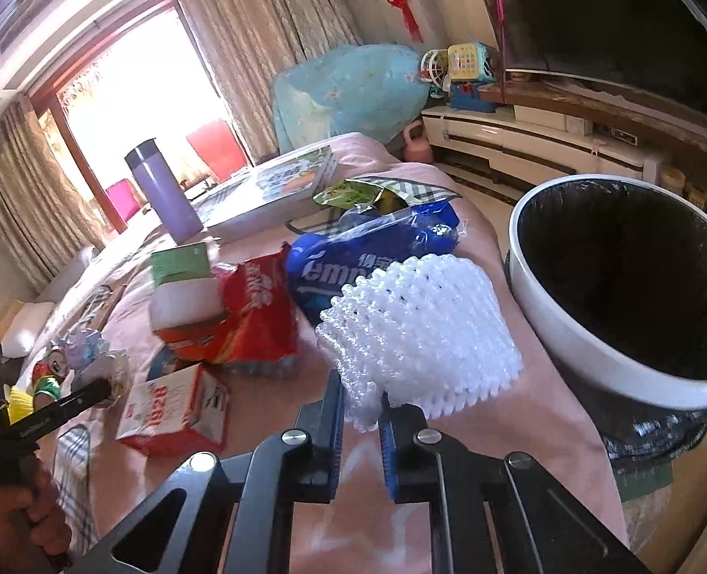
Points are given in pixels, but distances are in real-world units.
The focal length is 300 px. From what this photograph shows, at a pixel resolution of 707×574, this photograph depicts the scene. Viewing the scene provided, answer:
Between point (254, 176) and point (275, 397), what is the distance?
426 mm

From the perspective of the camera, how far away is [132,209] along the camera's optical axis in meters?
2.767

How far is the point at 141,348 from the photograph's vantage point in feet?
0.880

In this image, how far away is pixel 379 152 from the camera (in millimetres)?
459

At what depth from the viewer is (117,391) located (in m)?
0.215

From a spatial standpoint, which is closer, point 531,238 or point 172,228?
point 531,238

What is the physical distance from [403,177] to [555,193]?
0.178 m

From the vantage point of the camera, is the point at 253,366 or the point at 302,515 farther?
the point at 253,366

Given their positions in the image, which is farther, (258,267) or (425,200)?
(425,200)

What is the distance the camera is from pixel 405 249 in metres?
0.163

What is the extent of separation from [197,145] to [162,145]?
0.441 metres

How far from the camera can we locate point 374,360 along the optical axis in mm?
107

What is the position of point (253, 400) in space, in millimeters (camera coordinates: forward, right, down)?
(170, -62, 70)

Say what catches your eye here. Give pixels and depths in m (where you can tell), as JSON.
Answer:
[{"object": "white foam net", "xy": [419, 328]}, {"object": "white bin", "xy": [609, 357], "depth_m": 0.085}, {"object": "blue plastic bag", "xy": [375, 255], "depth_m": 0.162}]

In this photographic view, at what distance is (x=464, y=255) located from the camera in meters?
0.190

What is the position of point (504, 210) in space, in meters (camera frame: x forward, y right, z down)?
(1.048, 0.587, -0.307)

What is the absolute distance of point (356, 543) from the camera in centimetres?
9.1

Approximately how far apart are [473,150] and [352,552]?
1.460 m
